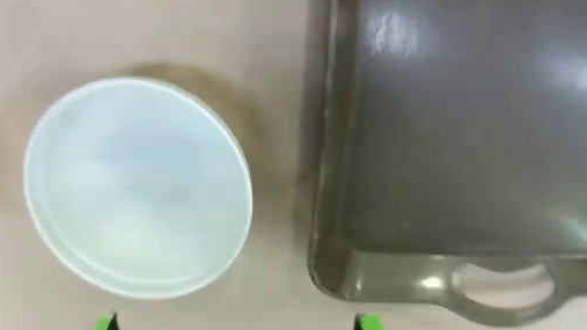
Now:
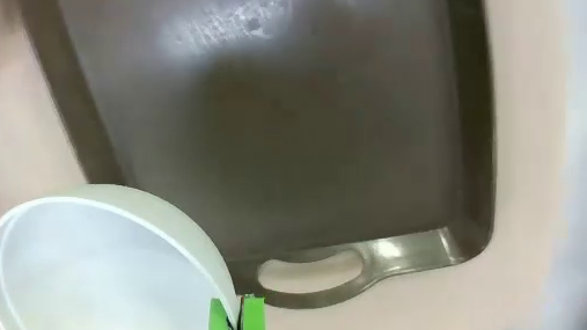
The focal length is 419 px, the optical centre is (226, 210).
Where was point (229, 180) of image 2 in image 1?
[479, 148]
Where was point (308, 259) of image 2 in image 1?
[502, 268]
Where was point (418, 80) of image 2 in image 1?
out of view
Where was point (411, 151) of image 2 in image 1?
out of view
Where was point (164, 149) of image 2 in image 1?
[428, 82]
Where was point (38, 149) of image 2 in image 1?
[216, 16]
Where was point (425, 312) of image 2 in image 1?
out of view
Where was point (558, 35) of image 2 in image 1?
out of view
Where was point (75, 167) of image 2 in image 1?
[273, 62]
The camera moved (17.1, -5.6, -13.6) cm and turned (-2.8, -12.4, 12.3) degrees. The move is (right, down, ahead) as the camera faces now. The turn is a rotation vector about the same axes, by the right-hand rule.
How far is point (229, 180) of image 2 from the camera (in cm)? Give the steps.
Same point in image 1: (479, 148)
Lens distortion: too large to triangulate
Estimated depth ≈ 30.6 cm
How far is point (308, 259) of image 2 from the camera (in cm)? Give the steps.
Same point in image 1: (502, 268)
Lens distortion: too large to triangulate
Estimated depth ≈ 33.0 cm
